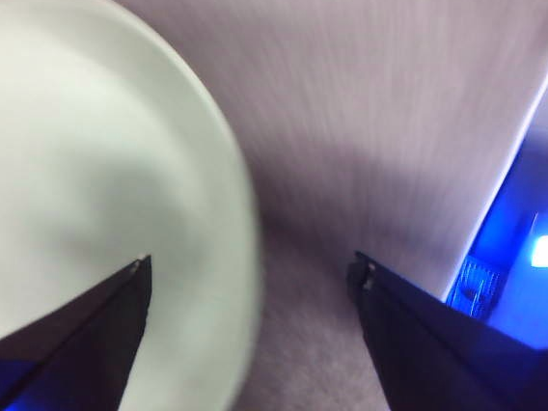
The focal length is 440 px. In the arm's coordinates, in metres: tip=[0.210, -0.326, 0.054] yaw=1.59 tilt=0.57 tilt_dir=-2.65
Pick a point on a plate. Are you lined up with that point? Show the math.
Plate: pixel (62, 180)
Where the gripper would land: (281, 263)
Offset right in the picture ≈ -0.096 m
Offset up in the picture ≈ 0.037 m
Picture right, in the arm's axes = (cos(yaw), sin(yaw)) = (cos(1.59), sin(1.59)) = (-0.019, 1.000)
Picture up, in the arm's axes = (-sin(yaw), cos(yaw)) = (-1.000, -0.019)
Move = offset right * picture right + offset up * picture up = -0.096 * (-0.019, 1.000) + 0.037 * (-1.000, -0.019) = (-0.035, -0.097) m
New position = tip + move = (0.210, -0.326) + (-0.035, -0.097) = (0.175, -0.423) m
Length of the move = sqrt((-0.035)^2 + (-0.097)^2) = 0.103 m
Lined up (within 0.02 m)? 0.103 >= 0.02, so no
